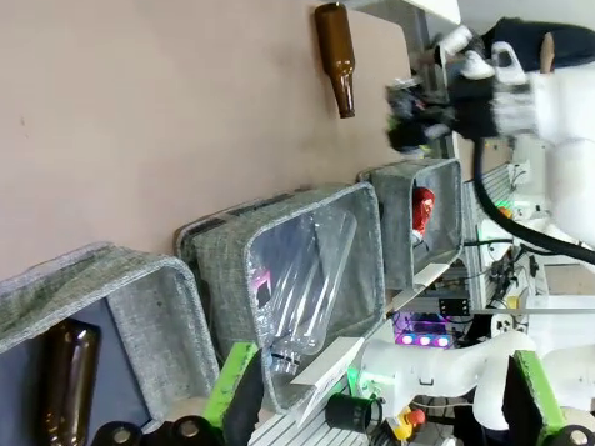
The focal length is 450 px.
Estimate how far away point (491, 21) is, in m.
2.836
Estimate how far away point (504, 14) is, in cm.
276.8
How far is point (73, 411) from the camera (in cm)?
32.2
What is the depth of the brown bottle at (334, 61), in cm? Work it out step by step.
Actual size ≈ 5.1 cm
Edges: (323, 63), (354, 58)
Apparent size = √((354 - 323)² + (63 - 58)²) = 31 px
Depth = focal length · actual size / apparent size = 450 · 5.1 / 31 = 74.0 cm
